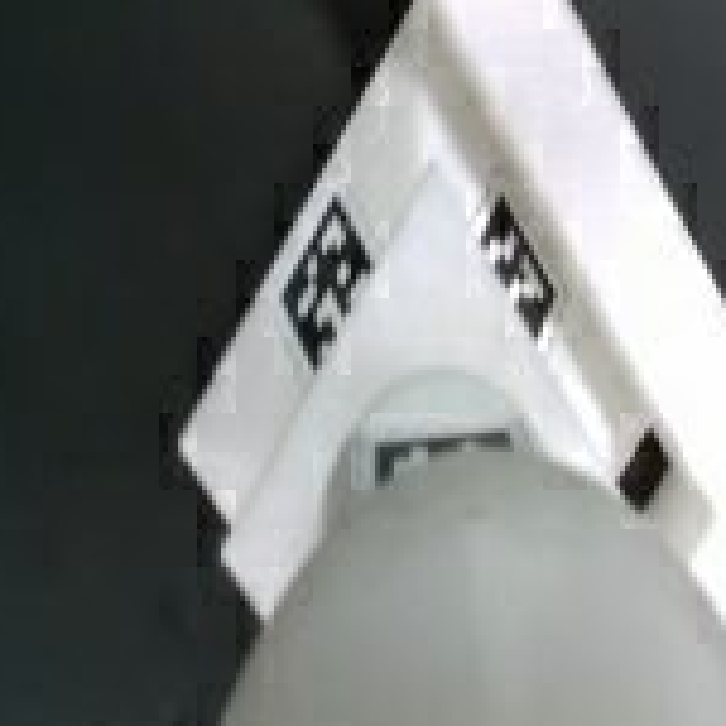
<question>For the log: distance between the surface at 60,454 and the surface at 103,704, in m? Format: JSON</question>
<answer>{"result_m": 0.039}</answer>
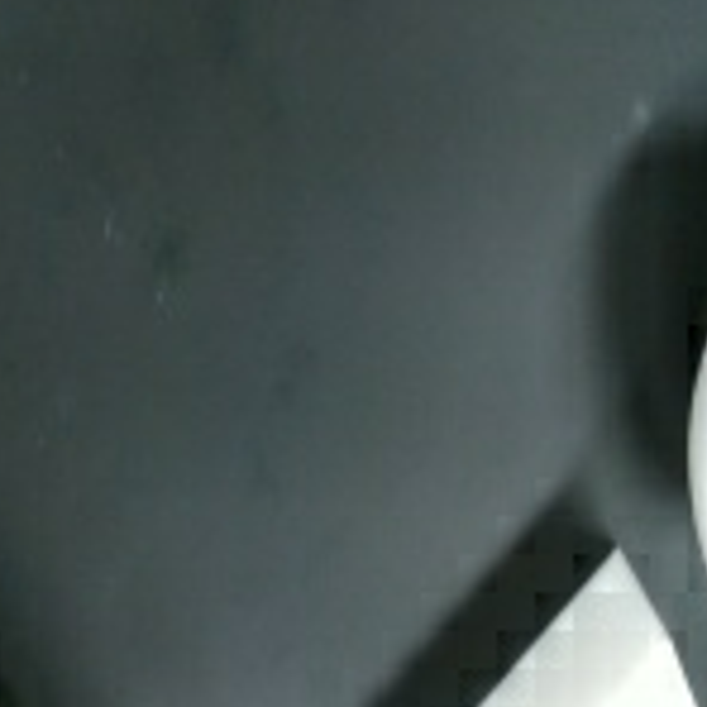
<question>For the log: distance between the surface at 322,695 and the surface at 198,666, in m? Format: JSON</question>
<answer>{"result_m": 0.035}</answer>
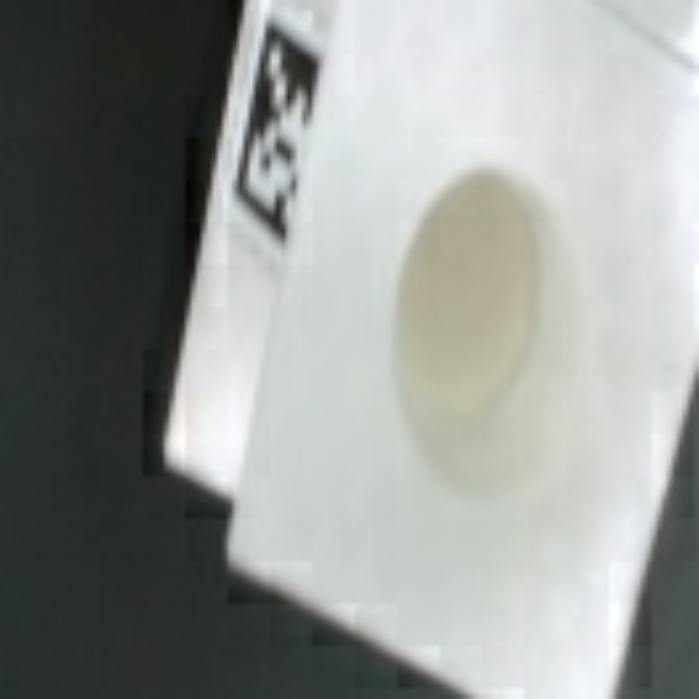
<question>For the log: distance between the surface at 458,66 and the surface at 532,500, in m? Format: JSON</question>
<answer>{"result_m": 0.034}</answer>
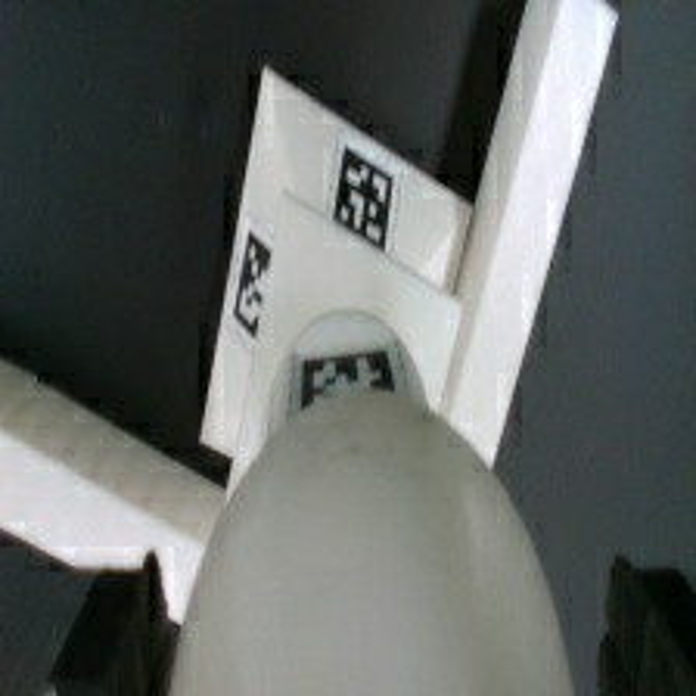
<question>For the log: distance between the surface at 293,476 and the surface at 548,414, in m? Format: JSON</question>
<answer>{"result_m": 0.181}</answer>
